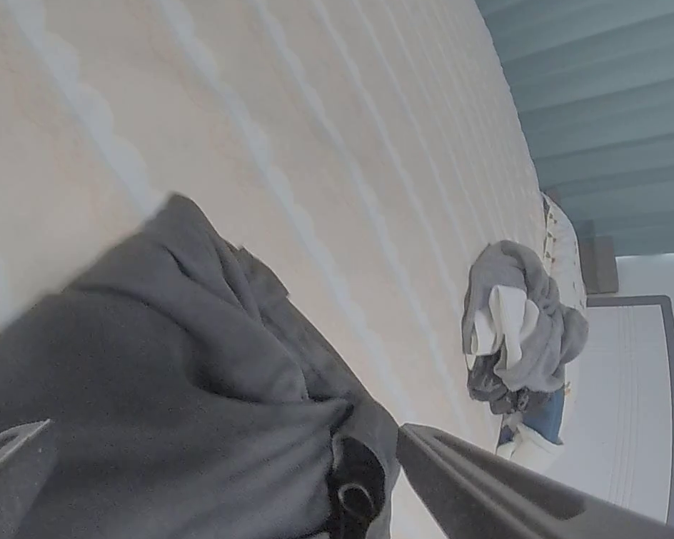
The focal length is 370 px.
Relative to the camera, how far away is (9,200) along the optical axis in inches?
3.94

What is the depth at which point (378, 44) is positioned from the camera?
35.3 centimetres

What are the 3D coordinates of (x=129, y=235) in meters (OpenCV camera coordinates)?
(-0.088, -0.015, 0.142)

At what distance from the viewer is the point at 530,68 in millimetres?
1287

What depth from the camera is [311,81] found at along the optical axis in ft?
0.833

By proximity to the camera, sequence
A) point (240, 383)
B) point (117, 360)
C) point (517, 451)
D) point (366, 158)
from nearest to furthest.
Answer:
point (117, 360)
point (240, 383)
point (366, 158)
point (517, 451)

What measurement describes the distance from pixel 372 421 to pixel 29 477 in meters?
0.214

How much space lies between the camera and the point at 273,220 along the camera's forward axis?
0.214 m

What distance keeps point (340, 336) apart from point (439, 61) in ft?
1.512

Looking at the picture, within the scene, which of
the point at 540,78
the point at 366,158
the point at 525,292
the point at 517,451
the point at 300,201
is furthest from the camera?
the point at 540,78

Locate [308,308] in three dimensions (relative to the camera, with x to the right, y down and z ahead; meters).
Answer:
(-0.018, 0.025, 0.236)

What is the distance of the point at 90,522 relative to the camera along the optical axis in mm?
106

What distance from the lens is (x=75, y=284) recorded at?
11.8 cm

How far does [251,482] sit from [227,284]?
103 mm

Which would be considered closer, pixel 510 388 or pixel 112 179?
pixel 112 179

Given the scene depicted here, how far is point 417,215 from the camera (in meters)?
0.377

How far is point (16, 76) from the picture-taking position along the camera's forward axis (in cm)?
9.9

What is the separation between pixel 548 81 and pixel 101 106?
1617mm

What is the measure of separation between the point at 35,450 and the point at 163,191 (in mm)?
125

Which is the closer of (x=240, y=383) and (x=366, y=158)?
(x=240, y=383)

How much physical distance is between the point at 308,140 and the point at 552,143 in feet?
5.113

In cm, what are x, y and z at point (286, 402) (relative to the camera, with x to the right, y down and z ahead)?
(-2.4, 7.0, 19.0)
